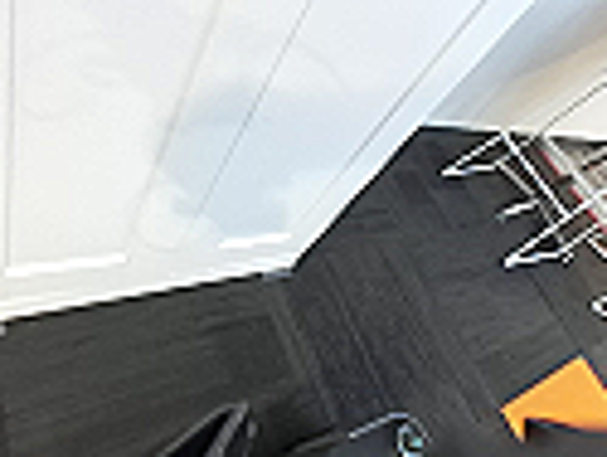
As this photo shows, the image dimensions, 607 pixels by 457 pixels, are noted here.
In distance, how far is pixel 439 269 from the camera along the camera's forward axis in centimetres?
156.9

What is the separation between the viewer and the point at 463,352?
4.538 feet

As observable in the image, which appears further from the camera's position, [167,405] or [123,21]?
[167,405]

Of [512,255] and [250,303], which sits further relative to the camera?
[512,255]

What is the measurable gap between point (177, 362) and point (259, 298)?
0.281 meters

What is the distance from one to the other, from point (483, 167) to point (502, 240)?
0.459 m

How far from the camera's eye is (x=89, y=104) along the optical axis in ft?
1.735

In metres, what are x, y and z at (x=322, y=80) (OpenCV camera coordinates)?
(0.029, -0.222, 0.660)

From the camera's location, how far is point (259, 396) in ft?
3.288

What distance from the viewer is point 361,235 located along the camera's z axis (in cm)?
148.1

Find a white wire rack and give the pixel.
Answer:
(580, 206)

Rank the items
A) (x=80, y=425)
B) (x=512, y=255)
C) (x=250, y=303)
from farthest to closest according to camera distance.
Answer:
(x=512, y=255)
(x=250, y=303)
(x=80, y=425)

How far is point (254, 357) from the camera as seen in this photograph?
1.054m

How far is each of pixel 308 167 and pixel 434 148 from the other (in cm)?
138.0

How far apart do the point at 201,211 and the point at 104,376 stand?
0.391 metres

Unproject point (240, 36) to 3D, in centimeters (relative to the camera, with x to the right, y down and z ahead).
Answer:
(-7.7, -23.4, 53.7)

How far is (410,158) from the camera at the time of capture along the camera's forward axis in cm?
190.4

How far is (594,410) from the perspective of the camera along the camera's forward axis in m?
1.493
